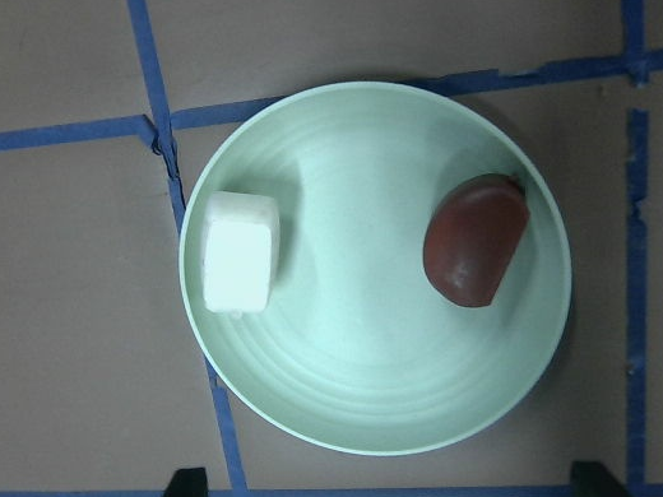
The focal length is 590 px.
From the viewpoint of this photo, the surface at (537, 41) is twenty-eight centimetres away.
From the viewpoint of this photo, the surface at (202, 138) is thirty-two centimetres away.
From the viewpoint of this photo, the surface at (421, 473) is thirty-five centimetres away.
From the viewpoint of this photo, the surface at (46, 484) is forty centimetres away.
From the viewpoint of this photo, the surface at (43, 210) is thirty-five centimetres away.
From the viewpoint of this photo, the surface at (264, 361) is thirty-four centimetres away.
